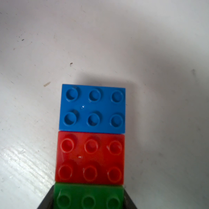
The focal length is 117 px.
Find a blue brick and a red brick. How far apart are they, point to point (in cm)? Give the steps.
Blue brick: pixel (92, 108), depth ≈ 8.0 cm
Red brick: pixel (90, 156), depth ≈ 7.6 cm
Offset across the image ≈ 2.9 cm
Depth offset = 8.0 − 7.6 = 0.4 cm
Straight-line distance = √(offset across the image² + depth offset²) = √(2.9² + 0.4²) = 2.9 cm
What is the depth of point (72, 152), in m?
0.076
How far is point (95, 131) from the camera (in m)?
0.078
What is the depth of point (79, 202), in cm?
7.1
